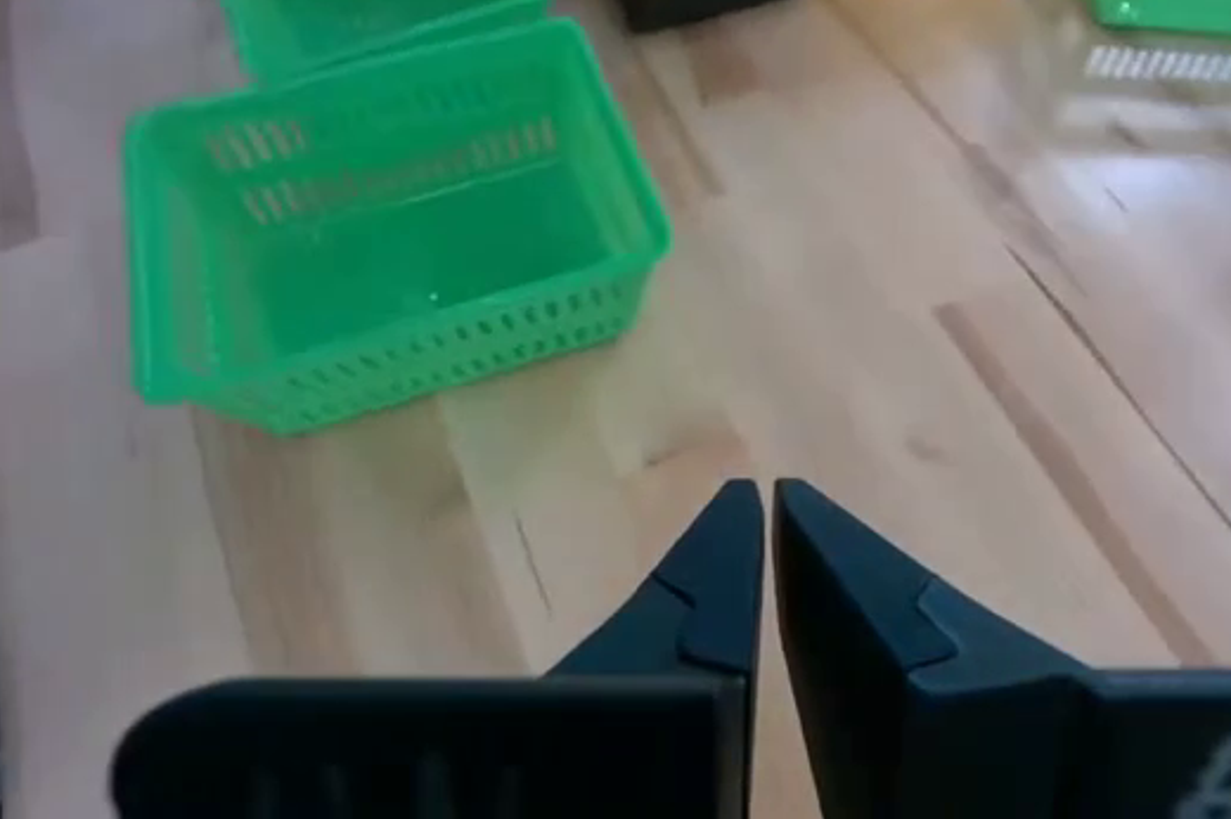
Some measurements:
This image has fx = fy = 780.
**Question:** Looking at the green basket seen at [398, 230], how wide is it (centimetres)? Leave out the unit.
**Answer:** 15.8

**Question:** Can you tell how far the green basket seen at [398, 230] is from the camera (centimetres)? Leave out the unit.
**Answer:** 31.4

